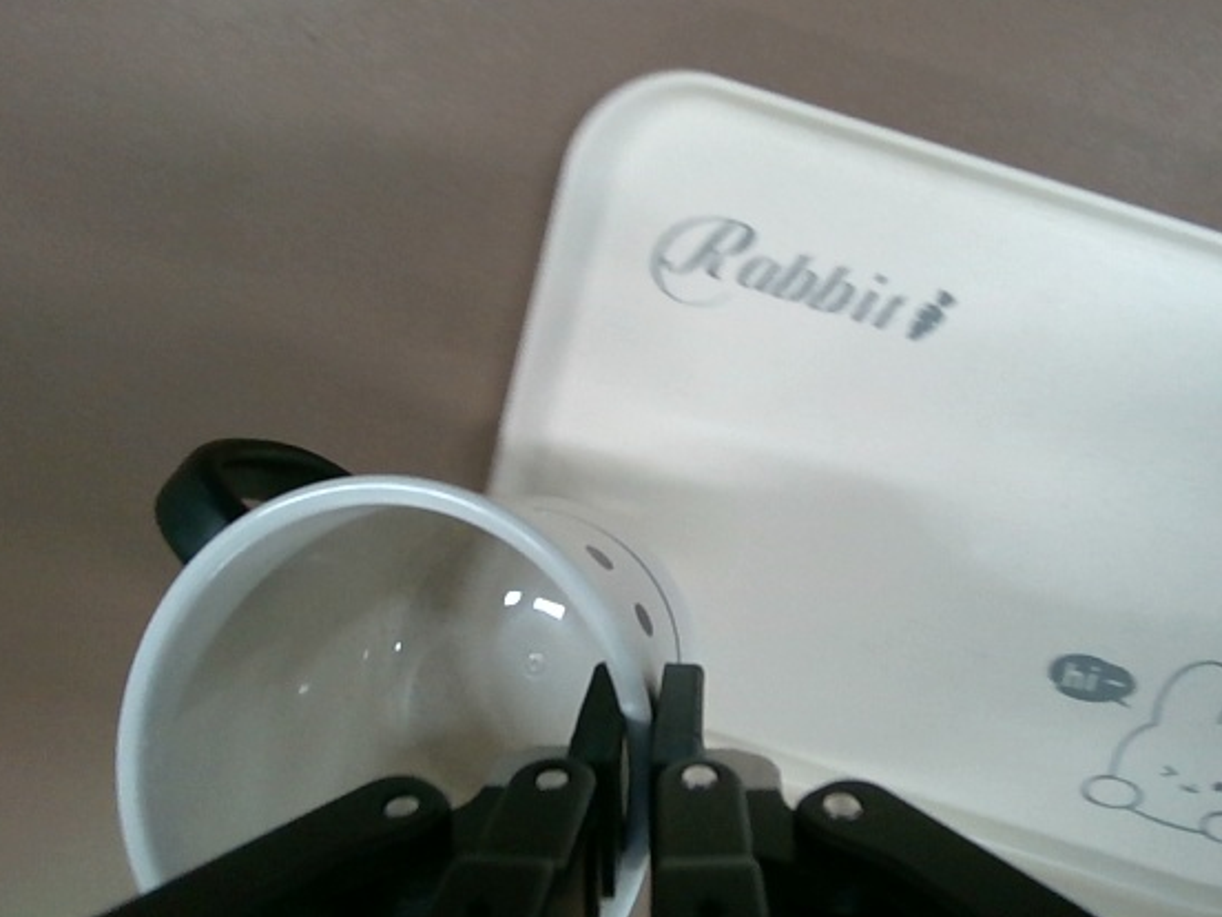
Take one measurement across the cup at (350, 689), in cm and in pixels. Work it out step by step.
True size ≈ 8.6 cm
Opposite edges: (138, 653), (644, 740)
Apparent size = √((644 − 138)² + (740 − 653)²) = 513 px
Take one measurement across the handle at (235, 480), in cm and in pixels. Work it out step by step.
True size ≈ 3.3 cm
Opposite edges: (158, 523), (296, 448)
Apparent size = √((296 − 158)² + (523 − 448)²) = 157 px
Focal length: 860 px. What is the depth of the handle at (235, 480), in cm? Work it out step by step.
Distance from the camera = focal length × true size / apparent size = 860 × 3.3 / 157 = 18.1 cm
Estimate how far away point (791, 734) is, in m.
0.287
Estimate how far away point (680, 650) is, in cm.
20.8
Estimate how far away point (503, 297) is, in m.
0.263
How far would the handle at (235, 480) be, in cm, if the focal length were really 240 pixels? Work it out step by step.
Distance from the camera = focal length × true size / apparent size = 240 × 3.3 / 157 = 5.0 cm
